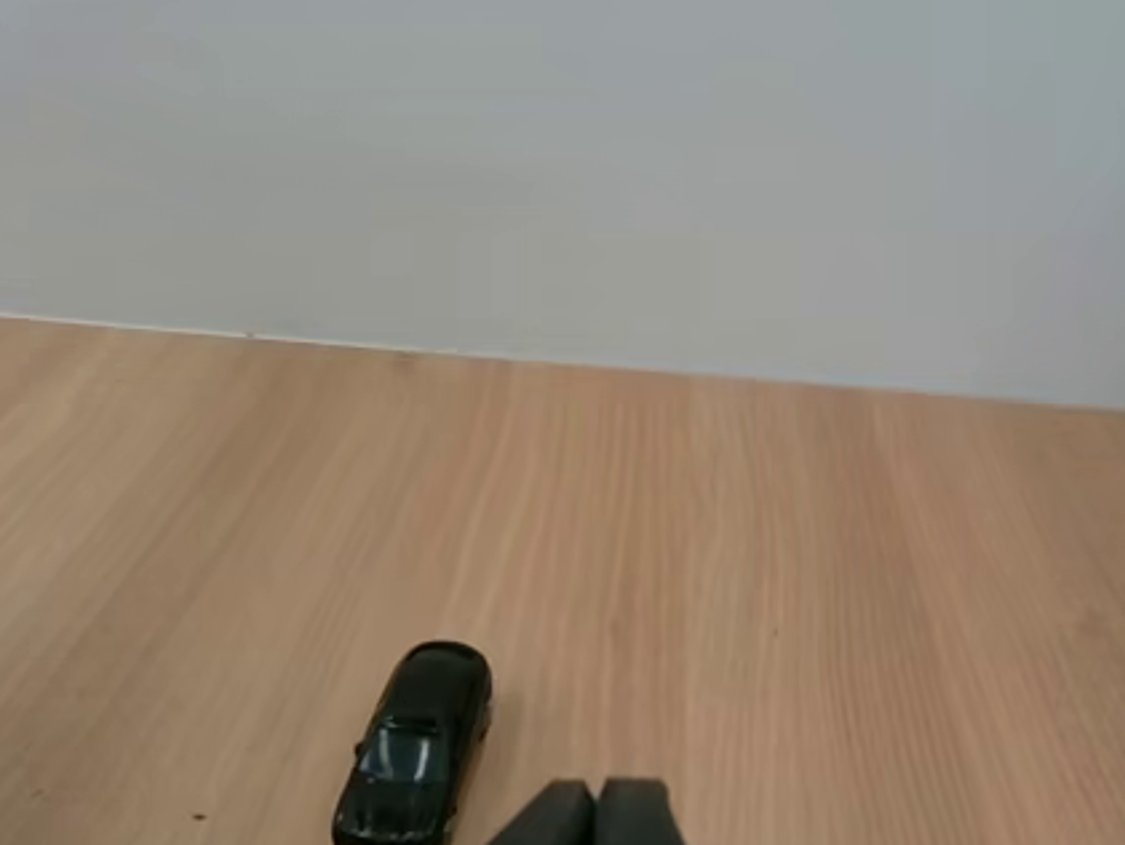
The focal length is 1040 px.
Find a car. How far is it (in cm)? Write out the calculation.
Position in the image: (412, 747)
Opposite edges: (364, 737), (465, 772)
Size in pixels = √((465 - 364)² + (772 - 737)²) = 107 px
True size ≈ 2.7 cm
Distance from the camera = focal length × true size / size in pixels = 1040 × 2.7 / 107 = 26.2 cm
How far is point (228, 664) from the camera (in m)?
0.302
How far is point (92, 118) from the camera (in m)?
0.409
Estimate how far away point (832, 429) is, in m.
0.454
